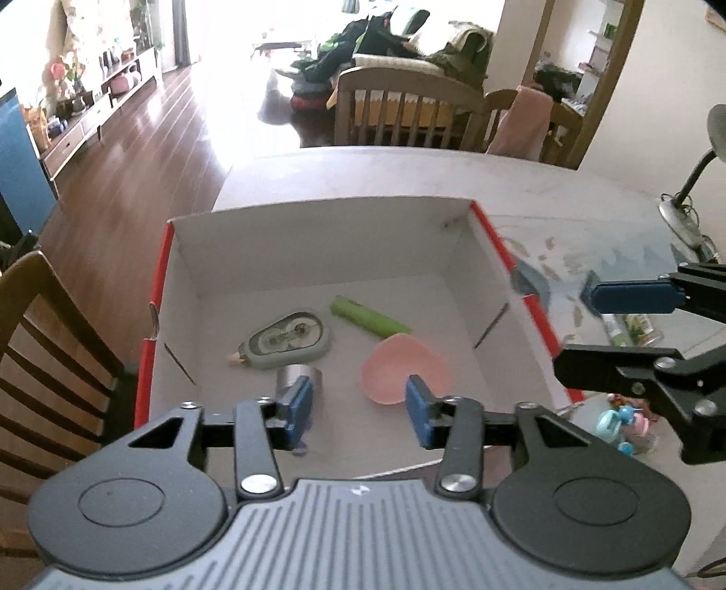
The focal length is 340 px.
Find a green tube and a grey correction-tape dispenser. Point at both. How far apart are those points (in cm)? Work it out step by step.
Green tube: pixel (370, 316), depth: about 32.3 cm
Grey correction-tape dispenser: pixel (291, 338), depth: about 30.0 cm
Offset across the image: about 7.4 cm
Depth offset = 32.3 - 30.0 = 2.3 cm
Total distance = sqrt(offset across the image^2 + depth offset^2) = sqrt(7.4^2 + 2.3^2) = 7.7 cm
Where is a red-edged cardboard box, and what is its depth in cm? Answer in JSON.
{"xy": [495, 248], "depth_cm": 27.6}
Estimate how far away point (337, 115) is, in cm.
90.2
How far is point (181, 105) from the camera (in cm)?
234.1
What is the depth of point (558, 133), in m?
1.066
